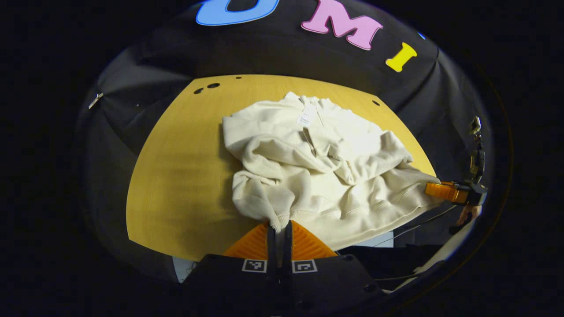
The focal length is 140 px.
(1) At what distance from the camera does the cream sweatshirt near (321, 176) appear? Use centimeters. No need to be exact. Just the number.
Solution: 26
(2) distance from the yellow wooden table near (181, 167) to the cream sweatshirt near (321, 176)? Use centimeters. No need to be exact. Just the number.
Solution: 29
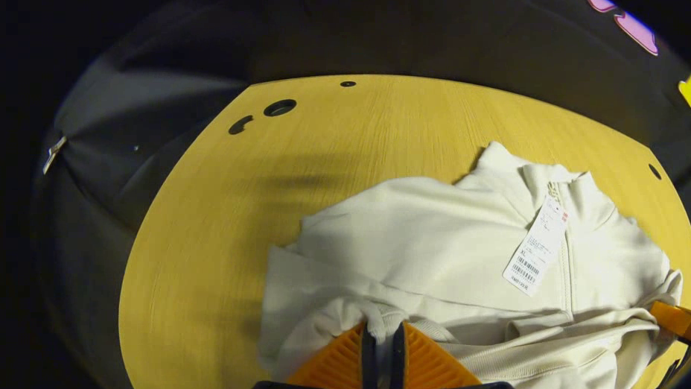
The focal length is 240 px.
(3) At what distance from the camera does the wooden table near (208, 235) appear? Use centimeters. No need to be exact. Just the number.
Solution: 23
(4) distance from the wooden table near (208, 235) to the paper tag near (538, 249)? Use centimeters. No need to be exact. Just the number.
Solution: 33
